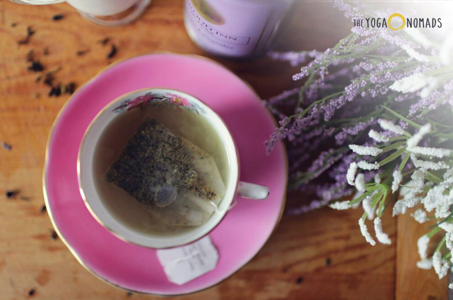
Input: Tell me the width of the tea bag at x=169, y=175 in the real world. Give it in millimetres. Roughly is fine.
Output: For the tea bag at x=169, y=175, the width is 44 millimeters.
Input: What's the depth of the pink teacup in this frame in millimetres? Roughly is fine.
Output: The pink teacup appears at a camera distance of 331 millimeters.
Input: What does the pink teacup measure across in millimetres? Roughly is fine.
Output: To fit around the pink teacup, the fingers should spread 84 millimeters.
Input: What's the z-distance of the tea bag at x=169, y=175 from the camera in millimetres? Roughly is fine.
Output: Relative to the camera, the tea bag at x=169, y=175 sits at a depth of 338 millimeters.
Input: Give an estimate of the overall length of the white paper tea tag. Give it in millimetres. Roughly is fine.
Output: Taking its longest dimension, the white paper tea tag measures about 33 millimeters.
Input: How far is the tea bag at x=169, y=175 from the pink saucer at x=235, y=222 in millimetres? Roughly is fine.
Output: The tea bag at x=169, y=175 and the pink saucer at x=235, y=222 sit about 48 millimeters from each other.
